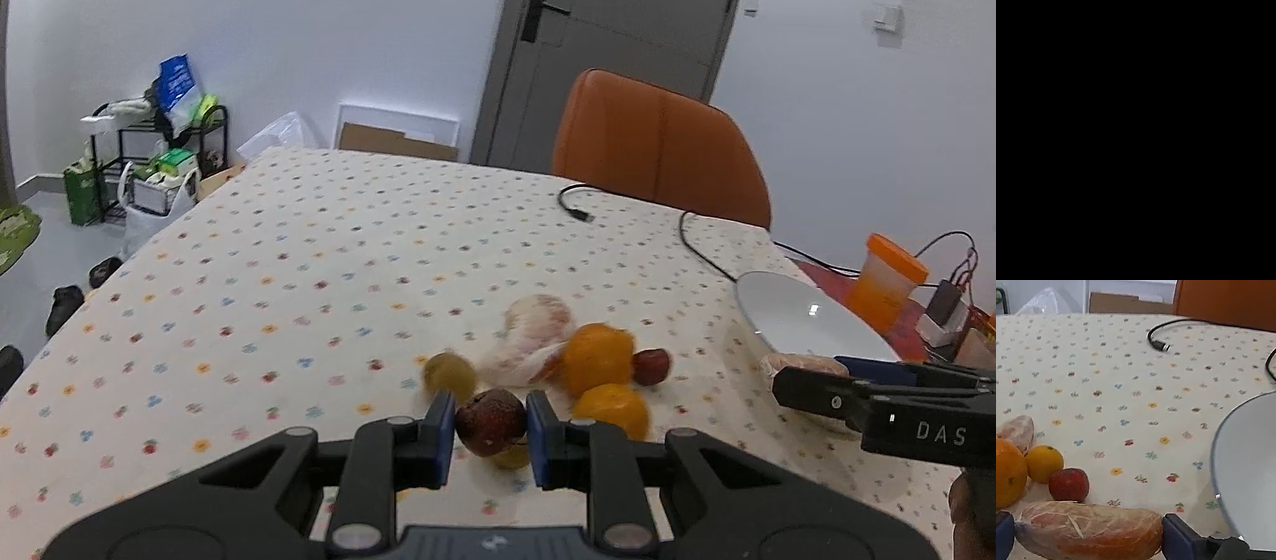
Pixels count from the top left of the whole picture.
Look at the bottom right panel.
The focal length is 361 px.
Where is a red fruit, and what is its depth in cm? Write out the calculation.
Position in the image: (1069, 484)
Edge pixels: (1048, 485), (1089, 485)
Size in pixels = 1089 − 1048 = 41 px
Physical size ≈ 2.4 cm
Depth = focal length × physical size ÷ size in pixels = 361 × 2.4 ÷ 41 = 21.1 cm
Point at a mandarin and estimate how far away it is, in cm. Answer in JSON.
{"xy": [1045, 463], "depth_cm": 22.3}
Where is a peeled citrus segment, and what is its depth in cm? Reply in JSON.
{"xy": [1091, 534], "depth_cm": 12.7}
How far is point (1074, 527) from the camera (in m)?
0.13
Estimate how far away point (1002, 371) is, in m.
0.38
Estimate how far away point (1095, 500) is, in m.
0.22
